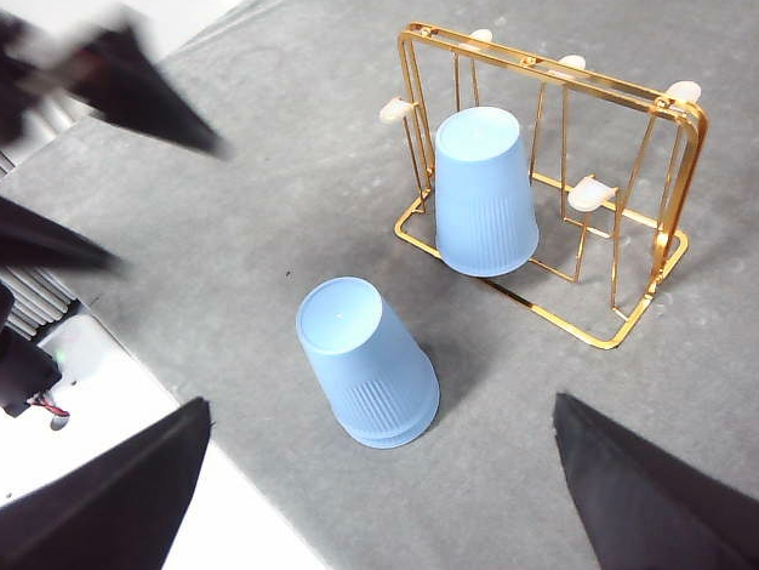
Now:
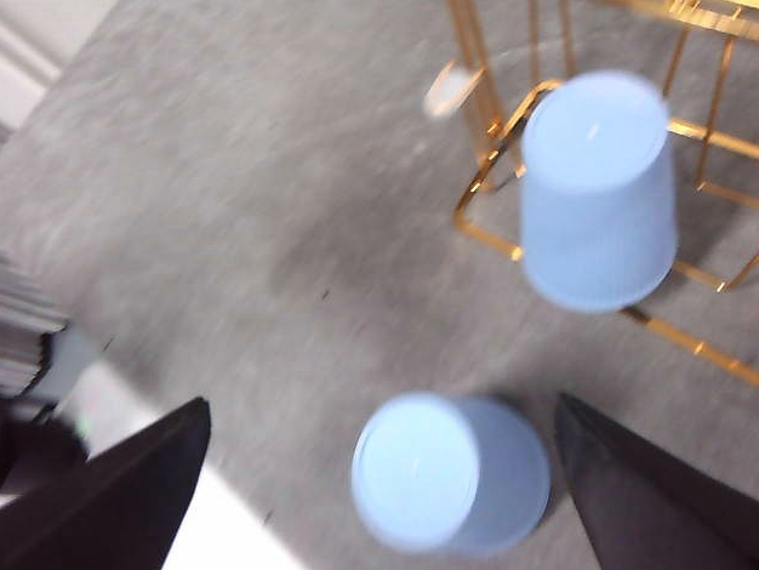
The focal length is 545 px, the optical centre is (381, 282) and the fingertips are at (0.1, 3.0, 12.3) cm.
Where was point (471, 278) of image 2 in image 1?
[400, 268]
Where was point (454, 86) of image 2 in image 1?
[398, 108]
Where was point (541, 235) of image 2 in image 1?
[447, 207]
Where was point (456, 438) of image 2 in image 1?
[371, 293]
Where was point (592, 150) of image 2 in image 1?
[475, 140]
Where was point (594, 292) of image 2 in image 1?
[478, 261]
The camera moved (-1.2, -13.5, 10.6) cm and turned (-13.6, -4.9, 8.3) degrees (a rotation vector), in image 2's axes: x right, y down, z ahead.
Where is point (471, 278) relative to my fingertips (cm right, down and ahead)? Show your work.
Match in image 1: (400, 268)
Lens distortion: small
With the camera's turn undone = (400, 268) rotated by (13.6, 4.9, -8.3) degrees = (437, 129)
Parallax in y = 129 - 278 = -149 px
Pixels from centre = 129 - 282 = -153 px
Depth = (focal length × move down - pixels from centre × move ahead) / parallax = (545 × (-13.5) - (-153) × 10.6) / (-149) = (-7357.5 - (-1621.8)) / (-149) = -5735.7 / (-149) = 38.5 cm
Right of the camera = (x - centre x) × depth / focal length = (471 - 381) × 38.5 / 545 = 6.4 cm
Down from the camera = (y - centre y) × depth / focal length = (278 - 282) × 38.5 / 545 = -0.3 cm
From the fingertips = (right, down, depth) - fingertips = (6.4, -0.3, 38.5) - (0.1, 3.0, 12.3) = (6.3, -3.3, 26.2) cm
Between the fingers? no
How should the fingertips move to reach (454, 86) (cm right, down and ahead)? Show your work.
Match in image 1: (398, 108)
Lens distortion: small
With the camera's turn undone = (398, 108) rotated by (13.6, 4.9, -8.3) degrees = (411, -55)
Parallax in y = -55 - 86 = -141 px
Pixels from centre = -55 - 282 = -337 px
Depth = (focal length × move down - pixels from centre × move ahead) / parallax = (545 × (-13.5) - (-337) × 10.6) / (-141) = (-7357.5 - (-3572.2)) / (-141) = -3785.3 / (-141) = 26.8 cm
Right of the camera = (x - centre x) × depth / focal length = (454 - 381) × 26.8 / 545 = 3.6 cm
Down from the camera = (y - centre y) × depth / focal length = (86 - 282) × 26.8 / 545 = -9.6 cm
From the fingertips = (right, down, depth) - fingertips = (3.6, -9.6, 26.8) - (0.1, 3.0, 12.3) = (3.5, -12.6, 14.5) cm
Between the fingers? no
